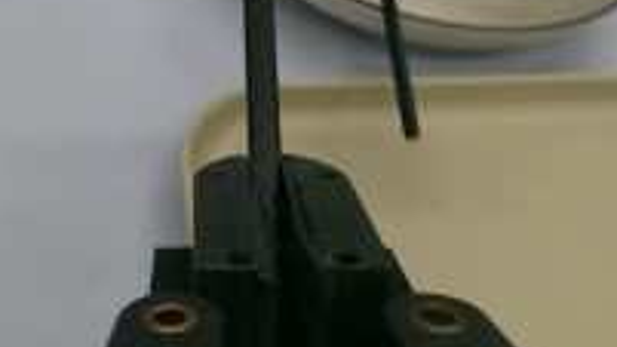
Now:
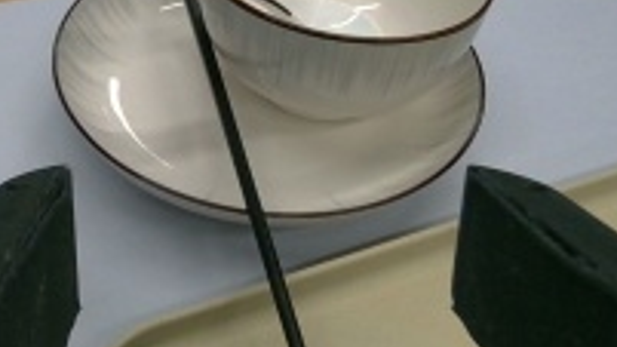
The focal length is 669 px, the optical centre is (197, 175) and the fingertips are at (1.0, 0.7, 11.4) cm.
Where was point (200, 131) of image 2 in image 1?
out of view
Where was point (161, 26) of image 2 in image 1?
out of view
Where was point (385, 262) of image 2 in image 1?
[506, 96]
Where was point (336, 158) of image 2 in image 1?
[476, 8]
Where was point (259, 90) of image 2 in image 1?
out of view
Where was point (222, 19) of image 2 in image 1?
out of view
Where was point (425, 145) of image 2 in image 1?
[567, 11]
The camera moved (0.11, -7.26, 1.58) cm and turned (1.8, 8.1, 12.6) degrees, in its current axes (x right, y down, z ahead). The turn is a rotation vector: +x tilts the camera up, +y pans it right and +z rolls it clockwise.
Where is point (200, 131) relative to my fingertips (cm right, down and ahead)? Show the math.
Match in image 1: out of view, so can't triangulate
Estimated depth ~ 28.2 cm
Right of the camera = (x - centre x) * depth / focal length = (200 - 197) * 28.2 / 669 = 0.1 cm
Down from the camera = (y - centre y) * depth / focal length = (131 - 175) * 28.2 / 669 = -1.9 cm
Offset = (right, down, depth) - fingertips = (0.1, -1.9, 28.2) - (1.0, 0.7, 11.4) = (-0.9, -2.6, 16.8) cm
If I closed now, would that point be between the fingertips? no
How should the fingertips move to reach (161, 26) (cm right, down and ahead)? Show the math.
Match in image 1: out of view, so can't triangulate
Estimated depth ~ 32.4 cm
Right of the camera = (x - centre x) * depth / focal length = (161 - 197) * 32.4 / 669 = -1.7 cm
Down from the camera = (y - centre y) * depth / focal length = (26 - 175) * 32.4 / 669 = -7.2 cm
Offset = (right, down, depth) - fingertips = (-1.7, -7.2, 32.4) - (1.0, 0.7, 11.4) = (-2.7, -7.9, 21.0) cm
If I closed now, would that point be between the fingertips? no
